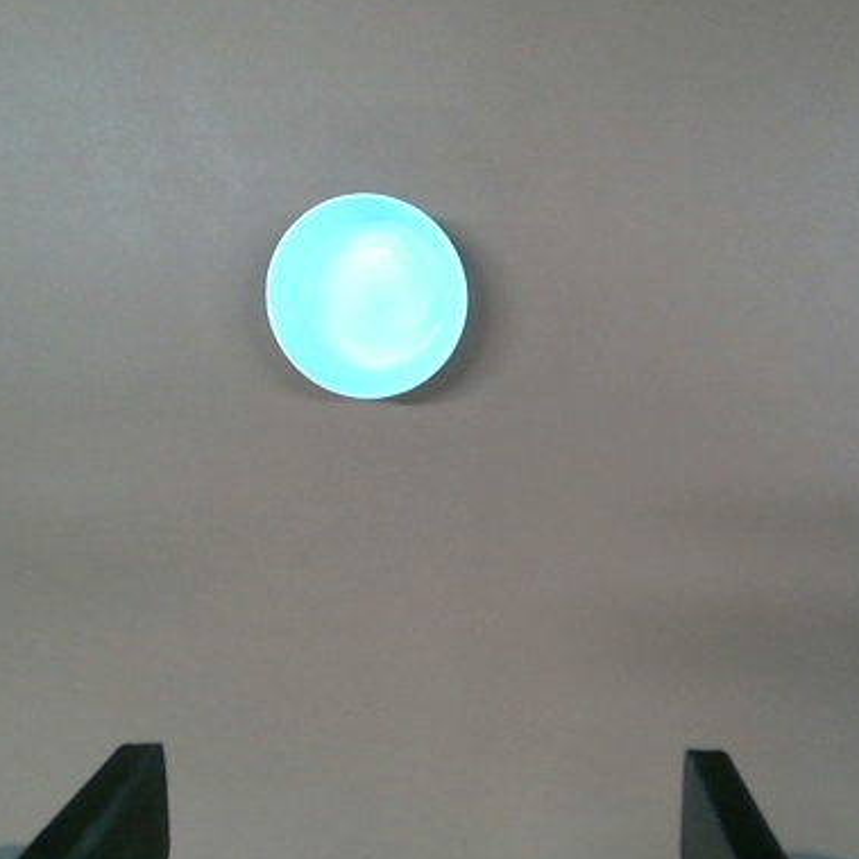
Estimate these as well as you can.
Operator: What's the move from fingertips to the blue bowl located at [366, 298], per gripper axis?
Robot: left 0.064 metres; up 0.110 metres; forward 0.409 metres
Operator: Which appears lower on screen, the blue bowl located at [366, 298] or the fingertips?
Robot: the fingertips
